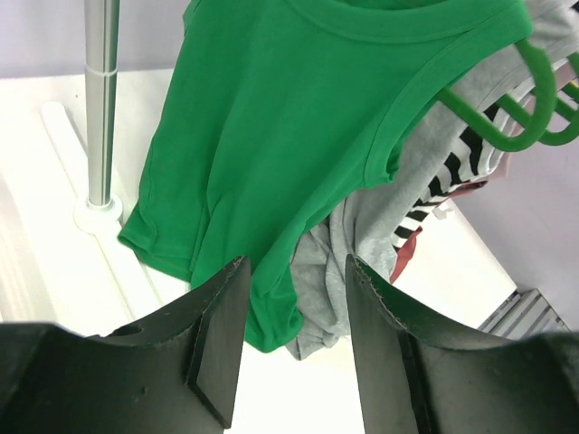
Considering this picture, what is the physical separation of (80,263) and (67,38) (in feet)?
1.140

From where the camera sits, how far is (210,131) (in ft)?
1.360

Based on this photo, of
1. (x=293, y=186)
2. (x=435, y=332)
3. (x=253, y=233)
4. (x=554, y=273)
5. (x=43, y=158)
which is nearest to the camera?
(x=435, y=332)

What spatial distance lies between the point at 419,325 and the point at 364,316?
29 millimetres

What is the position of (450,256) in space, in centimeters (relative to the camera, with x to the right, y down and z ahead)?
(32.8, 8.1, 73.6)

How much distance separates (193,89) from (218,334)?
13.88 inches

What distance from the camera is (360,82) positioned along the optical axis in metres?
0.283

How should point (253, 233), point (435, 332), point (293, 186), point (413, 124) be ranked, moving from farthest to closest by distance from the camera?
point (253, 233)
point (293, 186)
point (413, 124)
point (435, 332)

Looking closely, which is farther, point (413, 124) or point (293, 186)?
point (293, 186)

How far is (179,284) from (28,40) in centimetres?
41.3

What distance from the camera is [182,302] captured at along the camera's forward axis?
3.69 inches

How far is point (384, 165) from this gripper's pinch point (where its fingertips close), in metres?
0.173

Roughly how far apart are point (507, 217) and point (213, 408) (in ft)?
2.809

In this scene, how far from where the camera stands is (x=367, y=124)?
0.286 m

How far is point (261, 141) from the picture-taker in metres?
0.362

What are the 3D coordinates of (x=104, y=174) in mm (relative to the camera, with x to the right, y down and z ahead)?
(-212, -49, 393)

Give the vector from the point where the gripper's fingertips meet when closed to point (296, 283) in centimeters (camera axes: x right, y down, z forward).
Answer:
(0.2, 7.9, 38.0)

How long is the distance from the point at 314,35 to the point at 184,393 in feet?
0.934

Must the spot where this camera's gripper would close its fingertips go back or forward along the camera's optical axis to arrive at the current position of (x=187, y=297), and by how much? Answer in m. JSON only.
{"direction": "back", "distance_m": 0.051}

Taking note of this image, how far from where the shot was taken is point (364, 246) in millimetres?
509

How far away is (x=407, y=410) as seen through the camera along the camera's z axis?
2.64 inches

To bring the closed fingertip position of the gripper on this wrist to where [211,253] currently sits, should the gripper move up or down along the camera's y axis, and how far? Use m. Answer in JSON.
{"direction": "down", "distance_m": 0.029}

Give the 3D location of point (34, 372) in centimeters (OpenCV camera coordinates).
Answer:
(-2.5, 1.5, 3.4)

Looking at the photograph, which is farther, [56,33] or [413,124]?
[56,33]

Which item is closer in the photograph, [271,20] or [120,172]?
[271,20]

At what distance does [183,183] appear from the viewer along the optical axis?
0.467 m

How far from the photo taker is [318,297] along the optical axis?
518mm
